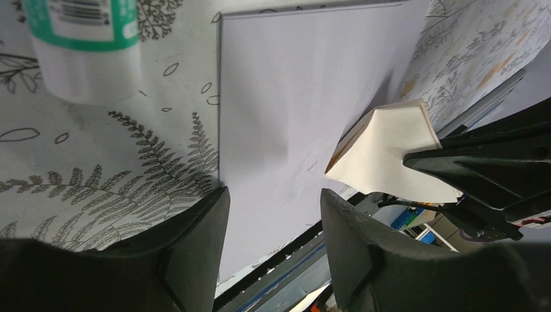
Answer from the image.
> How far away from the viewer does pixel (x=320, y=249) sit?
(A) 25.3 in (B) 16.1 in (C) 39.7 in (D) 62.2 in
(B)
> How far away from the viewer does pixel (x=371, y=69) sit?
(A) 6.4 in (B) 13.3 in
(A)
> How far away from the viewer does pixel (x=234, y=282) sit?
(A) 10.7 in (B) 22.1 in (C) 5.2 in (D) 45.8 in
(A)
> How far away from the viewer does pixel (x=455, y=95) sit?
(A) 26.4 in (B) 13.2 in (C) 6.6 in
(B)
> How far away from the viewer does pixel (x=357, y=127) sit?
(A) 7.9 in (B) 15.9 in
(A)
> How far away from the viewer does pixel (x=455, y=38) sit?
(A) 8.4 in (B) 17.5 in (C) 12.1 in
(A)
